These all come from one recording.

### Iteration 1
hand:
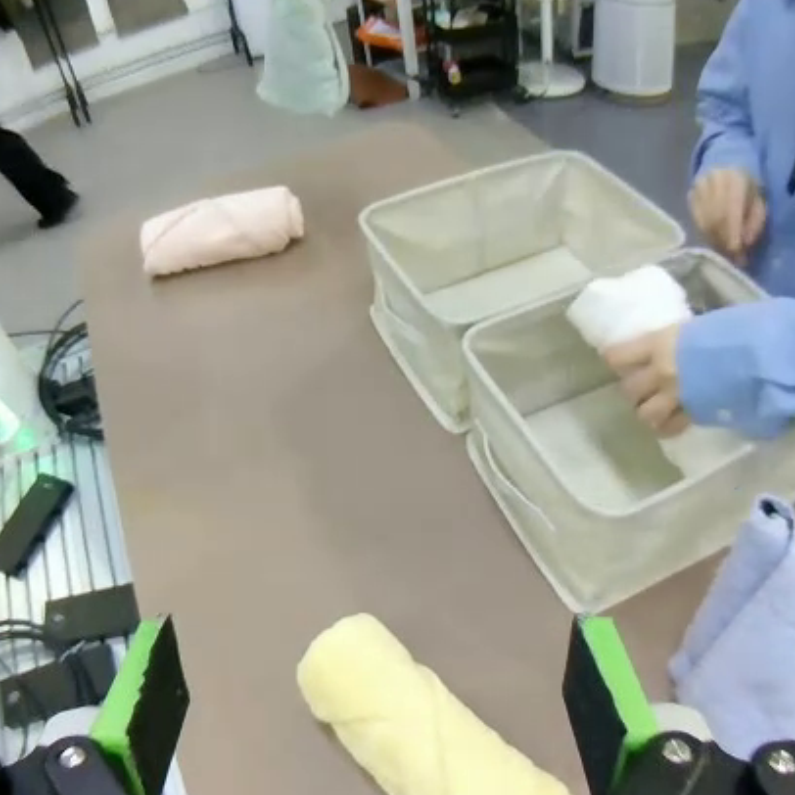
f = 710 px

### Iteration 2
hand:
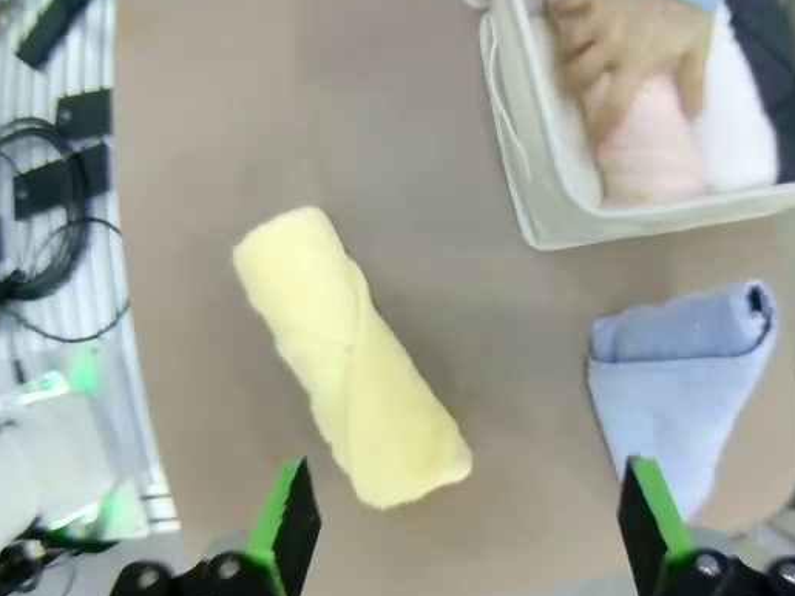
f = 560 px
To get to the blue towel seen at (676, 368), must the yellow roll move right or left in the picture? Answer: Right
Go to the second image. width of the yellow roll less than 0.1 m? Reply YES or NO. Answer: YES
